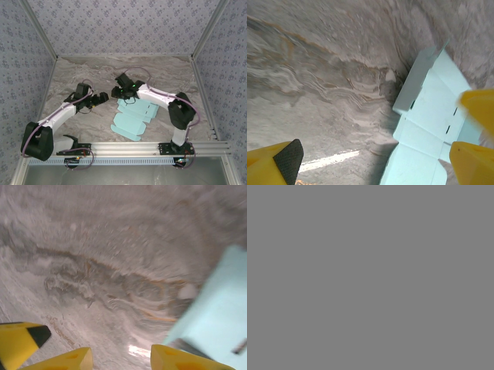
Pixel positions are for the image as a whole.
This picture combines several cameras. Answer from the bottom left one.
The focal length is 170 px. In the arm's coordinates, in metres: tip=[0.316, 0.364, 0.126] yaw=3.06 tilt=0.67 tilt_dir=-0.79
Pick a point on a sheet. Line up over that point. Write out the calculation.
Sheet: pixel (223, 315)
Where the gripper would land: (171, 318)
Offset right in the picture ≈ 0.049 m
Offset up in the picture ≈ 0.006 m
Picture right, in the arm's axes = (cos(yaw), sin(yaw)) = (cos(3.06), sin(3.06)) = (-0.997, 0.082)
Picture up, in the arm's axes = (-sin(yaw), cos(yaw)) = (-0.082, -0.997)
Move = offset right · picture right + offset up · picture up = 0.049 · (-0.997, 0.082) + 0.006 · (-0.082, -0.997) = (-0.049, -0.002) m
New position = tip + move = (0.316, 0.364) + (-0.049, -0.002) = (0.267, 0.362) m
Length of the move = √((-0.049)² + (-0.002)²) = 0.049 m
Already lined up (within 0.02 m)? 0.049 ≥ 0.02, so no
